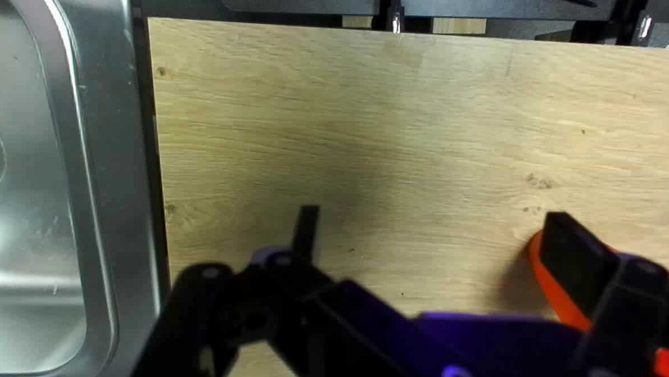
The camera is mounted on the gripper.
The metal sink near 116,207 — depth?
It's about 38.9 cm away.
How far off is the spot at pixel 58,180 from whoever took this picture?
Roughly 39.4 cm from the viewpoint.
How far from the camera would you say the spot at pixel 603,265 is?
It's about 12.3 cm away.
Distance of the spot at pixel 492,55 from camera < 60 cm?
Yes
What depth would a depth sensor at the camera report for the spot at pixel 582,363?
Close to 7.2 cm.
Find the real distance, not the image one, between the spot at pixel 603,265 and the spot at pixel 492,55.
About 25.5 cm, straight-line.
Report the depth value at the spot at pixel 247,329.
Around 11.7 cm.
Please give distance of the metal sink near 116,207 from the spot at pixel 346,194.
Straight line: 21.3 cm.
